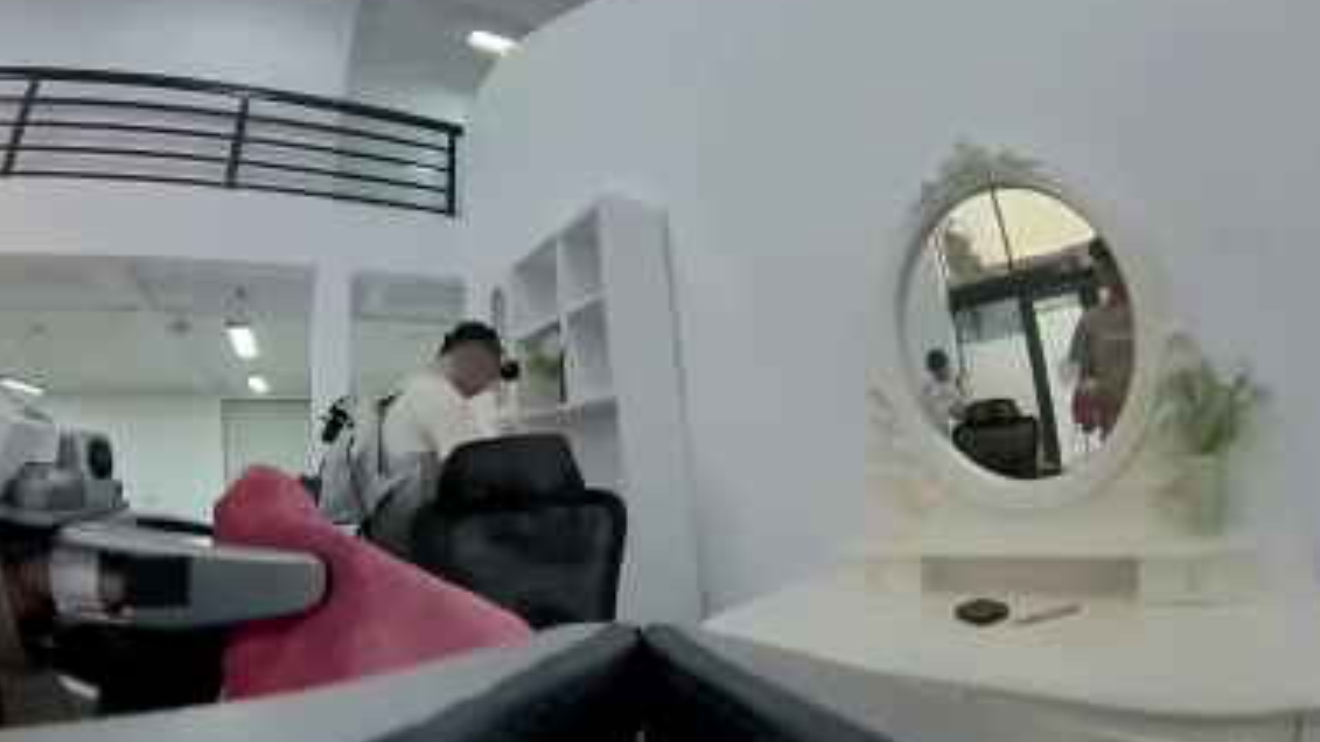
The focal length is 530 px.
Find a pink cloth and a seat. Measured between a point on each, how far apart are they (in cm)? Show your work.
Pink cloth: at (386, 621), depth ≈ 19.5 cm
Seat: at (519, 533), depth ≈ 125.1 cm
Difference across the image ≈ 37.2 cm
Depth difference = 125.1 - 19.5 = 105.6 cm
Straight-line distance = √(difference across the image² + depth difference²) = √(37.2² + 105.6²) = 112.0 cm
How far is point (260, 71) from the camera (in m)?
2.888
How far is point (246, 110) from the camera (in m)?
2.727
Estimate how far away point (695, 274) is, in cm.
167.7
